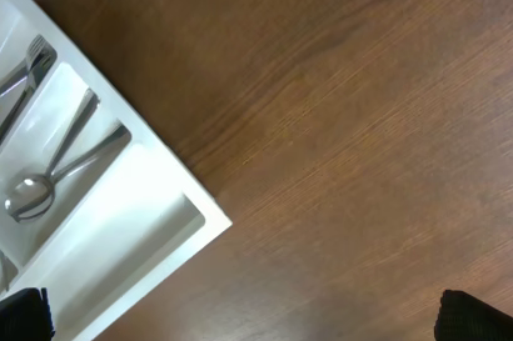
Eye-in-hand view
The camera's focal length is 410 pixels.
<question>Given the gripper's current pointing direction, how far ahead of the fingertips is the spoon located at 30,201?</question>
<answer>Approximately 0.330 metres</answer>
<question>Find the left/right offset of the spoon located at 30,201 relative to the tips of the gripper.</question>
<answer>Left: 0.242 metres</answer>
